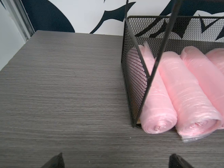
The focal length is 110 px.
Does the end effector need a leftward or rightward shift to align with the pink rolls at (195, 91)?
Right, no doubt.
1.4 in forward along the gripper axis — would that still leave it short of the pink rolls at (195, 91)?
yes
